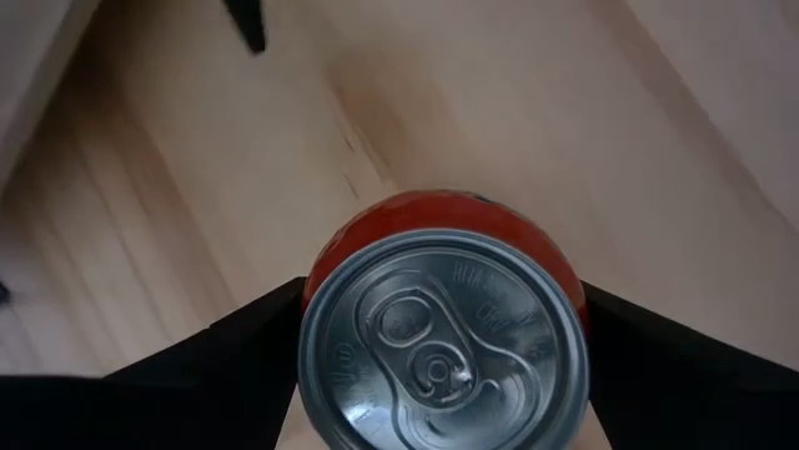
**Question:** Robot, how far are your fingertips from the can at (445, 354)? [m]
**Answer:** Around 0.03 metres

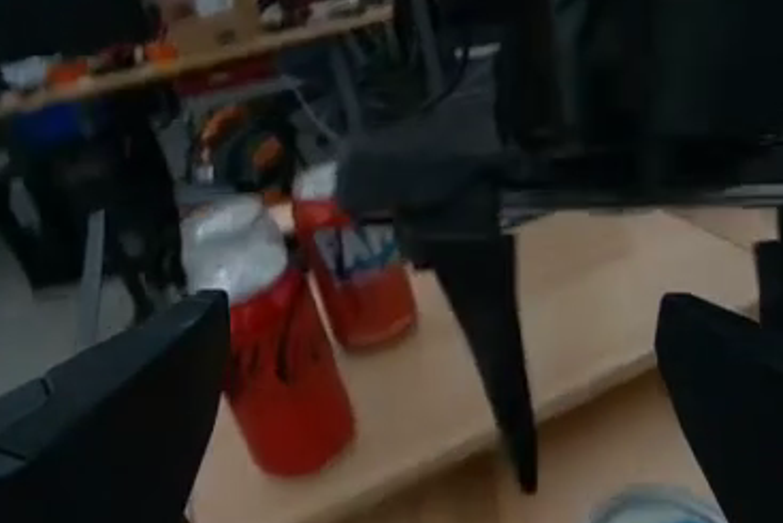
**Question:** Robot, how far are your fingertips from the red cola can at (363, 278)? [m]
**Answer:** Around 0.35 metres

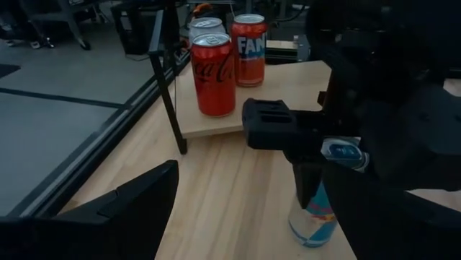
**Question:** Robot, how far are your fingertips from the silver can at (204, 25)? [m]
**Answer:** Around 0.34 metres

